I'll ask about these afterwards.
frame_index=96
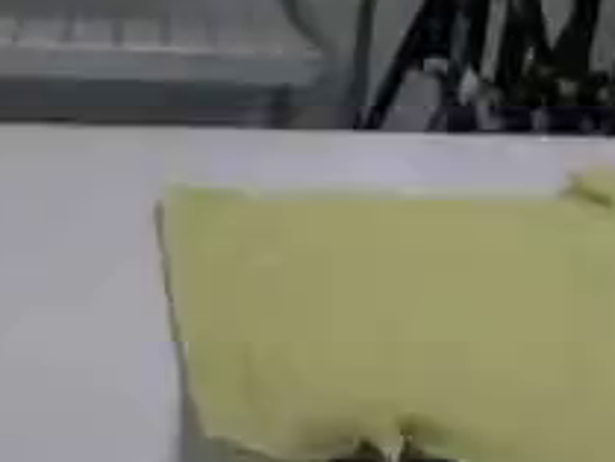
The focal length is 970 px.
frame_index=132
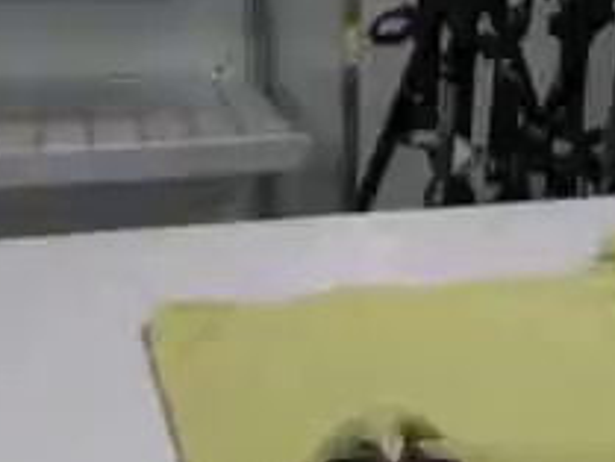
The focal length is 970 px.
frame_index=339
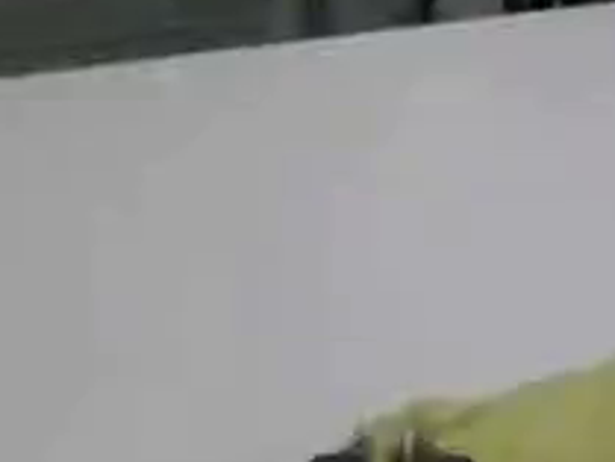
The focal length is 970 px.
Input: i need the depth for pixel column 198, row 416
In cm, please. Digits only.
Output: 25.2
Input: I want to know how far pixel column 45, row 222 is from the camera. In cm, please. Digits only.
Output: 33.9
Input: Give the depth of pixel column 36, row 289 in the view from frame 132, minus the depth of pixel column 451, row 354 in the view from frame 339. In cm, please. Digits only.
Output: 27.9
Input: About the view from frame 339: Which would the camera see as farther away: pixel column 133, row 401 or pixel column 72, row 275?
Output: pixel column 72, row 275
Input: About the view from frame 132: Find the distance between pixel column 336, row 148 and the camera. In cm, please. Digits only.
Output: 103.3
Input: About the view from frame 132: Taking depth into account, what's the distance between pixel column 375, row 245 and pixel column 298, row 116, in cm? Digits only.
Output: 55.1
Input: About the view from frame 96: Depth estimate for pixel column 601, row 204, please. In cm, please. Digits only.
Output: 63.6
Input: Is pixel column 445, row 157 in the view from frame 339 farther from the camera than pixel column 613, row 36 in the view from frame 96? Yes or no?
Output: No
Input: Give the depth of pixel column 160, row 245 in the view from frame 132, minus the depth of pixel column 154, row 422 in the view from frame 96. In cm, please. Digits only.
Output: 22.4
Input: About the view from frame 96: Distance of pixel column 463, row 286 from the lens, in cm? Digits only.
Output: 49.9
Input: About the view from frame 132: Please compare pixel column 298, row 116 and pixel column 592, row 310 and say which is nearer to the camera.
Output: pixel column 592, row 310
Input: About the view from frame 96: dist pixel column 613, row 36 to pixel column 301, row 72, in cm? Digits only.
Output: 56.4
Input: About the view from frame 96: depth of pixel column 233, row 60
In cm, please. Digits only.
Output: 112.8
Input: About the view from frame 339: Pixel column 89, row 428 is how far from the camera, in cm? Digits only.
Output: 25.0
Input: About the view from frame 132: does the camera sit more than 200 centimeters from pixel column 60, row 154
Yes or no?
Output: No
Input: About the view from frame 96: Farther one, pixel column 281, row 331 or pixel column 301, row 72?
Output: pixel column 301, row 72
